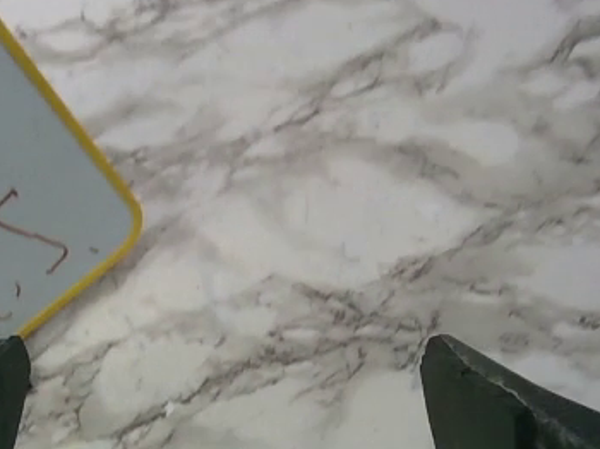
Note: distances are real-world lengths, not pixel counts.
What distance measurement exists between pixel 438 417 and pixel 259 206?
270 millimetres

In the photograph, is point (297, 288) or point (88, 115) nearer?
point (297, 288)

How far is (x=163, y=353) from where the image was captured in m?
0.362

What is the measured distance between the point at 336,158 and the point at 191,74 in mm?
122

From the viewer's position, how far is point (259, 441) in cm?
33.3

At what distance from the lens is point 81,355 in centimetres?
36.8

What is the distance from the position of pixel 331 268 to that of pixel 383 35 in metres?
0.166

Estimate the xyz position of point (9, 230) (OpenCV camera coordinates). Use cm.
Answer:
(-14.4, 0.3, 32.4)

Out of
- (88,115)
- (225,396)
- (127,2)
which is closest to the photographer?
(225,396)

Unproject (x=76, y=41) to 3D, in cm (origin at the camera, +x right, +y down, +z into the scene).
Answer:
(-16.2, -13.2, 48.4)

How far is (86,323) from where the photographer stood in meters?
0.377

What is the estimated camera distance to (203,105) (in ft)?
1.441

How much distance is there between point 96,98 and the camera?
17.93 inches

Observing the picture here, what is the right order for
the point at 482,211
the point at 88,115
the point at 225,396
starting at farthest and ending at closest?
the point at 88,115
the point at 482,211
the point at 225,396

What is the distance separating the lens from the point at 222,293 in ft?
1.227

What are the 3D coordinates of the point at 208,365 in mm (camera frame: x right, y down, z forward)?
(-49, 76, 355)

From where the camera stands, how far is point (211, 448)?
1.096 feet

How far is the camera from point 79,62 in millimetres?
474

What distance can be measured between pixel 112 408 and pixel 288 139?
19.0cm

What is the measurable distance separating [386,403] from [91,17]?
13.75 inches

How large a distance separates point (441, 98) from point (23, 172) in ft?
0.800

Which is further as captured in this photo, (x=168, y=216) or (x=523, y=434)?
(x=168, y=216)

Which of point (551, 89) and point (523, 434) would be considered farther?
point (551, 89)
